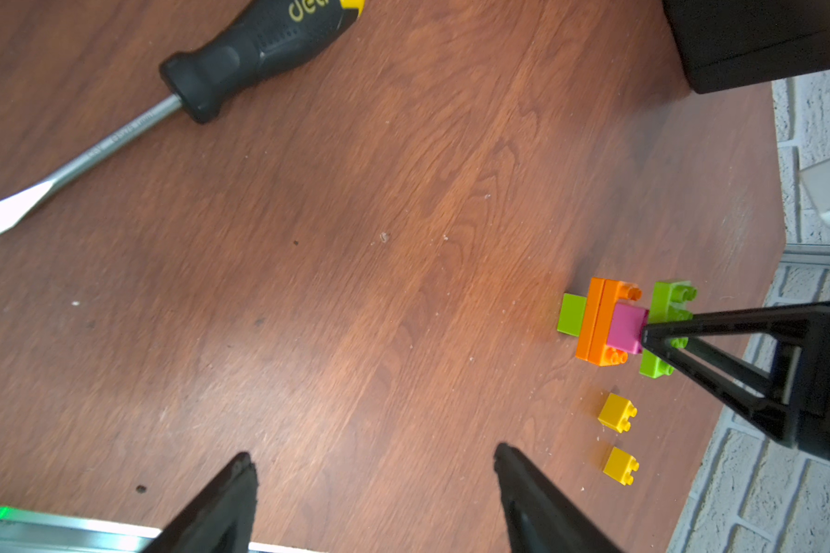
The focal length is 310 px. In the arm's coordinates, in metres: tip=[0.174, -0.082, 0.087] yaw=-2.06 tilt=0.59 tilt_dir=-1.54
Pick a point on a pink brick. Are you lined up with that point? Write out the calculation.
Pink brick: at (630, 317)
Where the gripper would land: (301, 355)
Gap right in the image ≈ 0.242 m
Gap up in the image ≈ -0.005 m (as if seen from straight overhead; perspective puts the point's pixel above the landing spot)
Image right, in the arm's axes = (cos(yaw), sin(yaw)) = (cos(-2.06), sin(-2.06)) = (-0.470, -0.883)
Image up, in the arm's axes = (-sin(yaw), cos(yaw)) = (0.883, -0.470)
Move = gap right * image right + gap up * image up = 0.242 * (-0.470, -0.883) + (-0.005) * (0.883, -0.470) = (-0.118, -0.211) m
Goal = tip + move = (0.174, -0.082) + (-0.118, -0.211) = (0.056, -0.293) m
Distance to move = sqrt((-0.118)^2 + (-0.211)^2) = 0.242 m
Lined up (within 0.02 m)? 0.242 >= 0.02, so no
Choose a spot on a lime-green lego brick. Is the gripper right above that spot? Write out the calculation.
Lime-green lego brick: at (574, 303)
Where the gripper would land: (301, 355)
Gap right in the image ≈ 0.232 m
Gap up in the image ≈ -0.002 m
Image right, in the arm's axes = (cos(yaw), sin(yaw)) = (cos(-2.06), sin(-2.06)) = (-0.470, -0.883)
Image up, in the arm's axes = (-sin(yaw), cos(yaw)) = (0.883, -0.470)
Move = gap right * image right + gap up * image up = 0.232 * (-0.470, -0.883) + (-0.002) * (0.883, -0.470) = (-0.111, -0.204) m
Goal = tip + move = (0.174, -0.082) + (-0.111, -0.204) = (0.063, -0.286) m
Distance to move = sqrt((-0.111)^2 + (-0.204)^2) = 0.232 m
Lined up (within 0.02 m)? 0.232 >= 0.02, so no
